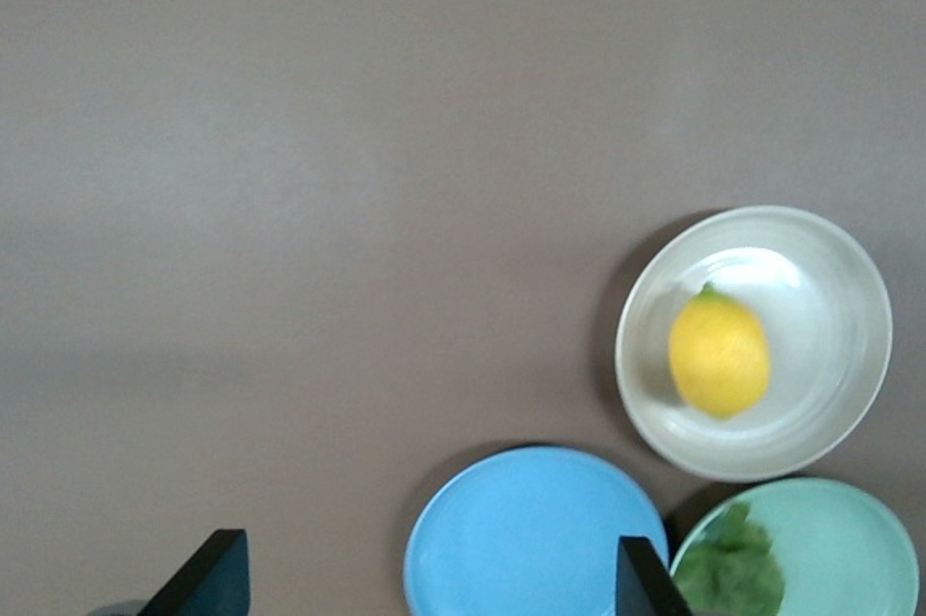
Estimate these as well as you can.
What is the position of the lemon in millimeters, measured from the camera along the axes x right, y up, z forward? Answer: [160, -16, 410]
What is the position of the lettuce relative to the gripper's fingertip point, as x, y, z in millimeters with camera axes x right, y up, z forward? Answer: [211, -124, 314]
